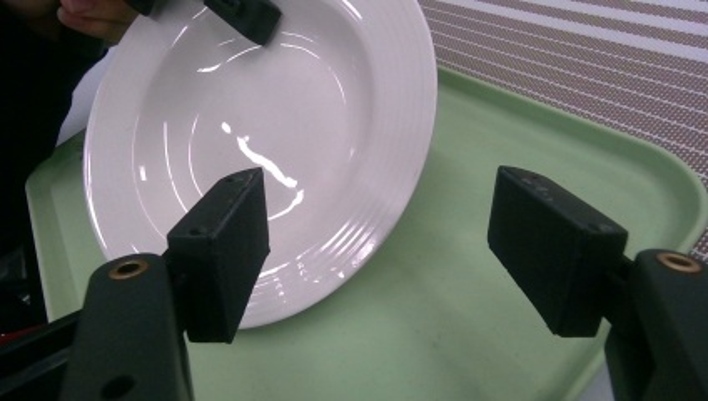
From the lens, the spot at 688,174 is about 5.8 inches away.
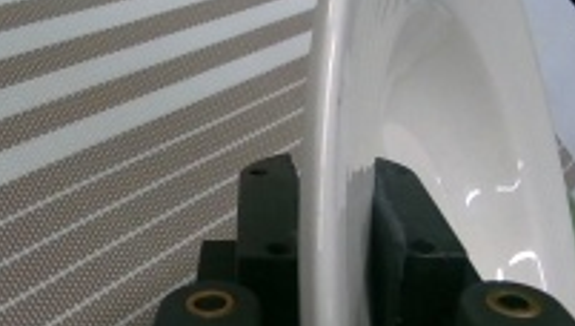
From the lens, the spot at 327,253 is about 2.9 inches away.
